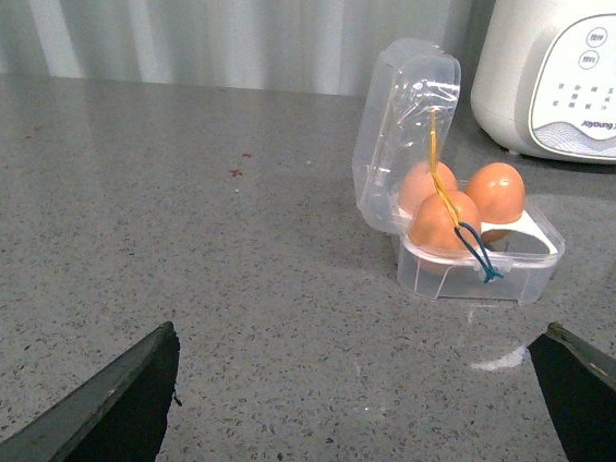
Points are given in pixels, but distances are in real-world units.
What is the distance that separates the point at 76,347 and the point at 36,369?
0.020 meters

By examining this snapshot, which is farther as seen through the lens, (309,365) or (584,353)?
(309,365)

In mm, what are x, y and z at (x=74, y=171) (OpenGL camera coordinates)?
(-217, 55, -410)

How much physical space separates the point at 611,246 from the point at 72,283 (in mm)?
390

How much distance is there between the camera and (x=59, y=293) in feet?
0.847

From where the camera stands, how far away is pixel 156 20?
27.37 inches

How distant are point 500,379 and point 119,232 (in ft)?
0.879

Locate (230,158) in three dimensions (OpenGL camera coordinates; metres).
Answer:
(-0.080, 0.075, -0.455)

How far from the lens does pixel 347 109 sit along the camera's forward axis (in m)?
0.655

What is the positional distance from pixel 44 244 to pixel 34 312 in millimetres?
75

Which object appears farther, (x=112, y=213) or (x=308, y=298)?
(x=112, y=213)

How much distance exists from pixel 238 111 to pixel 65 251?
375mm

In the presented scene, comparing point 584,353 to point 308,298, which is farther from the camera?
point 308,298

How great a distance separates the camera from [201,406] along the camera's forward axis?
0.194 meters

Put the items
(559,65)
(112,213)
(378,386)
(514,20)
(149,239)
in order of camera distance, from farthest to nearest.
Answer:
(514,20) > (559,65) > (112,213) > (149,239) > (378,386)

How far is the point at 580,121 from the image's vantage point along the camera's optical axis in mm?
431

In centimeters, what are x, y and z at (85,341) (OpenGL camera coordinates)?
(-11.6, -5.8, -22.6)

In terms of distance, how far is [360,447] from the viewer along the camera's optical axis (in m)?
0.180

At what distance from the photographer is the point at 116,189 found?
1.253 feet

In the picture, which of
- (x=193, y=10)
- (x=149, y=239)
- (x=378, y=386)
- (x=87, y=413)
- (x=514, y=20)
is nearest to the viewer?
(x=87, y=413)

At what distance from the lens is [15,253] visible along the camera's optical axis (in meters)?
0.292

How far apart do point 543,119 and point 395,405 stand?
368 millimetres

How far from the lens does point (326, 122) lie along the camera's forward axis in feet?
1.937
